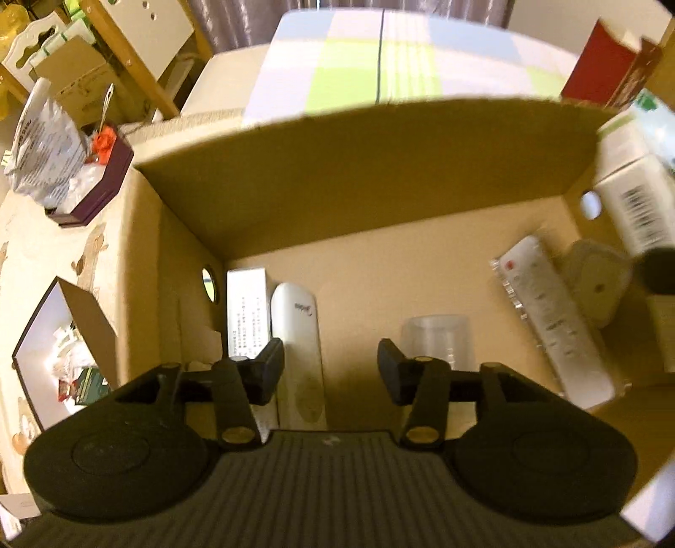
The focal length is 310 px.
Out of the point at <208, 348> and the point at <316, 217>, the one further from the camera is the point at <316, 217>.
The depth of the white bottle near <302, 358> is 185 millimetres.
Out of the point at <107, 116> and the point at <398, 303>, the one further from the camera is the point at <107, 116>.
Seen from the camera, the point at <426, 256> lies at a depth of 239 millimetres.
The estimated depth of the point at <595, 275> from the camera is 176 millimetres.
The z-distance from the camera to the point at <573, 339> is 181 millimetres.
